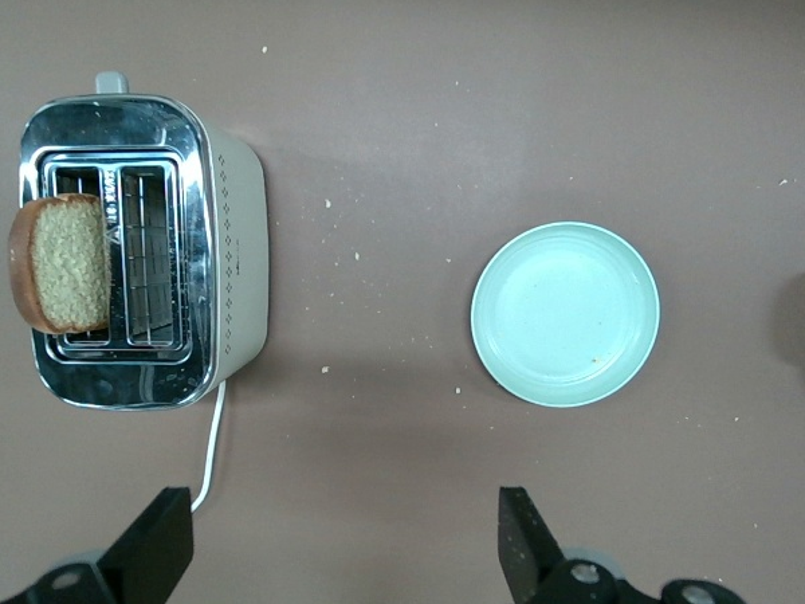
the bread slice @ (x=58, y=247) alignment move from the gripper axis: 22.5 centimetres to the left, 8.2 centimetres up
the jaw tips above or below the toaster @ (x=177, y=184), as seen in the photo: below
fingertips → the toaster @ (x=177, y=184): 30.7 centimetres
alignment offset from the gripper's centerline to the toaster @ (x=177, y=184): 14.3 centimetres to the left, 13.0 centimetres up
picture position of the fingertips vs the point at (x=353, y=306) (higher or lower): lower
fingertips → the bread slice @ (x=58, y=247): 32.5 centimetres
